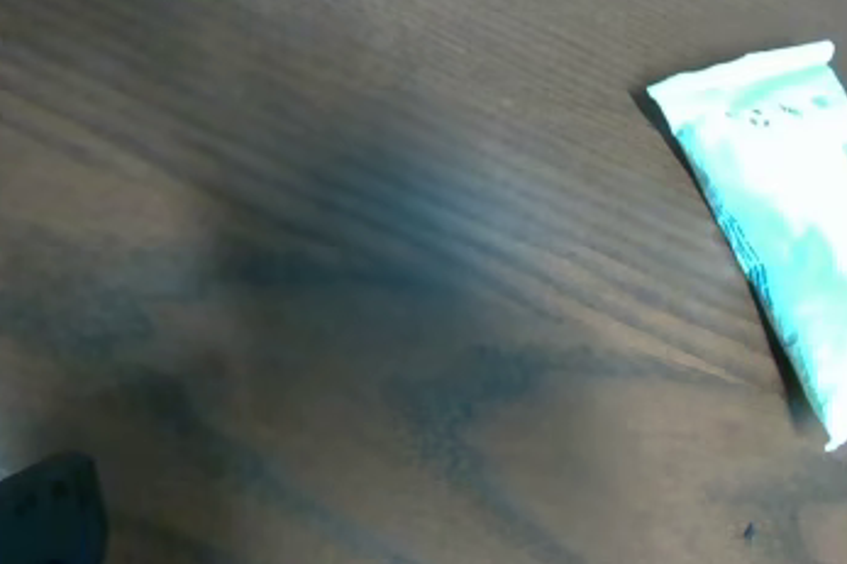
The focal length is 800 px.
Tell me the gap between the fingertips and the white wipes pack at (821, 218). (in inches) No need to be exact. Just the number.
7
